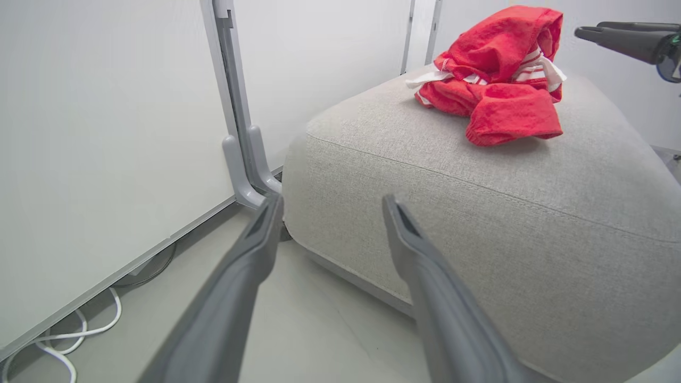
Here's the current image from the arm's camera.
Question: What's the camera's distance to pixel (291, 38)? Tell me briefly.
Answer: In camera coordinates, pixel (291, 38) has a depth of 69.9 centimetres.

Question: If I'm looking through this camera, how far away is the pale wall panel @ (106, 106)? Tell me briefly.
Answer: The z-distance from the camera to the pale wall panel @ (106, 106) is 40.7 centimetres.

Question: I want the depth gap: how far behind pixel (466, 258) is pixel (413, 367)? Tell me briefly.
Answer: Along the optical axis, pixel (413, 367) is offset behind pixel (466, 258) by 12.7 centimetres.

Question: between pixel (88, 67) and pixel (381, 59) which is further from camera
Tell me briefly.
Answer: Measured from the camera, the farther of pixel (88, 67) and pixel (381, 59) is pixel (381, 59).

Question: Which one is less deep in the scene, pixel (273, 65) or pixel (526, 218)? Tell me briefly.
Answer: Of pixel (273, 65) and pixel (526, 218), the one in front from the camera's view is pixel (526, 218).

